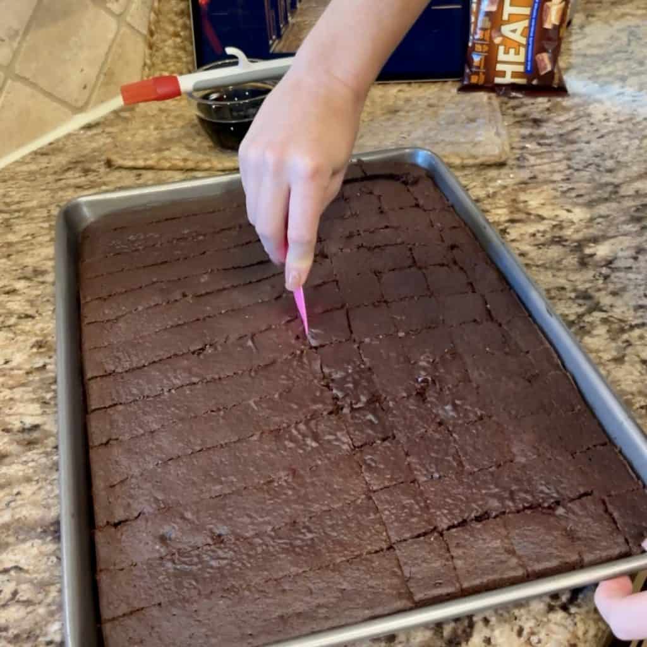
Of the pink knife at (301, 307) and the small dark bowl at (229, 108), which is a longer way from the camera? small dark bowl
